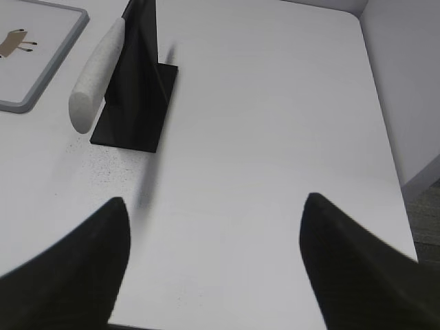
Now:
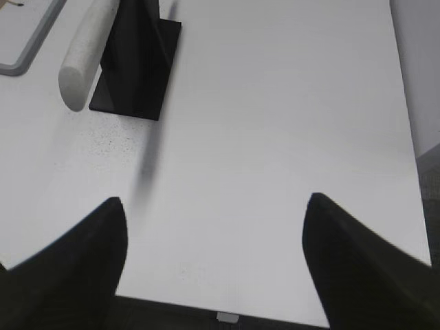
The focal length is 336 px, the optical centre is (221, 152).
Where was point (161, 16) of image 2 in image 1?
[159, 61]
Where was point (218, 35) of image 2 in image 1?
[212, 77]
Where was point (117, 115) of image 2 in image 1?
[116, 148]
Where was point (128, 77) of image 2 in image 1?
[129, 111]
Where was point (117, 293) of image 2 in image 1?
[109, 321]
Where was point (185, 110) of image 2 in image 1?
[181, 143]
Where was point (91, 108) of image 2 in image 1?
[92, 142]
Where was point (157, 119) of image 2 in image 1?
[154, 151]
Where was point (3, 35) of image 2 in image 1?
[12, 77]
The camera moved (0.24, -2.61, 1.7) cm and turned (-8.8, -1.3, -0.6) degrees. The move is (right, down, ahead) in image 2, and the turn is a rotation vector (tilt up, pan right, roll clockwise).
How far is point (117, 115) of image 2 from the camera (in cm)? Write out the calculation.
Match in image 1: (116, 148)
Lens distortion: small
With the camera's turn undone = (116, 148) rotated by (8.8, 1.3, 0.6) degrees = (123, 95)
Disparity in y = 95 - 115 = -20 px
Pixels from centre = 95 - 152 = -57 px
Depth = (focal length × move down - pixels from centre × move ahead) / disparity = (336 × (-2.61) - (-57) × 1.7) / (-20) = (-876.96 - (-96.9)) / (-20) = -780.06 / (-20) = 39.0 cm
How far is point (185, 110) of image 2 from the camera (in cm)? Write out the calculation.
Match in image 1: (181, 143)
Lens distortion: small
With the camera's turn undone = (181, 143) rotated by (8.8, 1.3, 0.6) degrees = (189, 90)
Disparity in y = 90 - 110 = -20 px
Pixels from centre = 90 - 152 = -62 px
Depth = (focal length × move down - pixels from centre × move ahead) / disparity = (336 × (-2.61) - (-62) × 1.7) / (-20) = (-876.96 - (-105.4)) / (-20) = -771.56 / (-20) = 38.6 cm
